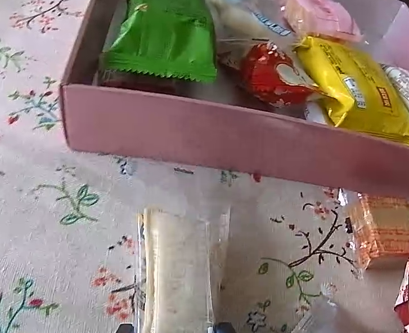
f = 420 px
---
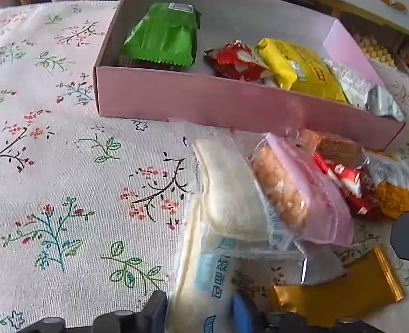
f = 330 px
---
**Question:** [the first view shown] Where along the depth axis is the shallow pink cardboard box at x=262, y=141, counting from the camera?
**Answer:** 0.198 meters

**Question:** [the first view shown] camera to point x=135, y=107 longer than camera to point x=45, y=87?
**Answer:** no

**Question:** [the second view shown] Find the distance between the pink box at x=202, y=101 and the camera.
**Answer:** 0.221 meters

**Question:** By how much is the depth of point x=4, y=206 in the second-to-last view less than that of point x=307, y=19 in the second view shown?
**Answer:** 0.177 meters

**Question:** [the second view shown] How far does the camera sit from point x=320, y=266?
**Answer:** 0.160 meters

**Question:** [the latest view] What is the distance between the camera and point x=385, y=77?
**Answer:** 0.375 meters

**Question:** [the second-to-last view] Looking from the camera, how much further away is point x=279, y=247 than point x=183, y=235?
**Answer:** 0.039 meters

